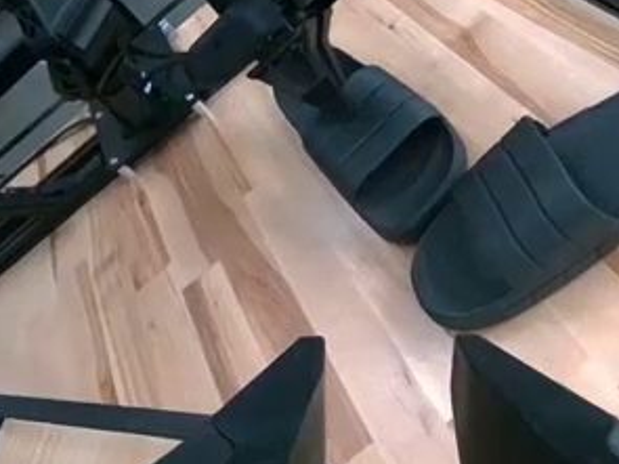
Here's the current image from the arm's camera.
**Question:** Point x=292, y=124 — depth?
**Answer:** 58.2 cm

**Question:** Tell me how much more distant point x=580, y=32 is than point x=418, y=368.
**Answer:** 8.2 cm

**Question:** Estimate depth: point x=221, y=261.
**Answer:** 59.3 cm

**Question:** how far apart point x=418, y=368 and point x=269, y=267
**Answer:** 17.0 cm

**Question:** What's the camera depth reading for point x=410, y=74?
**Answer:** 59.5 cm

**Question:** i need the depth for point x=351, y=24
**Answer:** 68.5 cm

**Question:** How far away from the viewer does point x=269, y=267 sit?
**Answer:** 55.6 cm

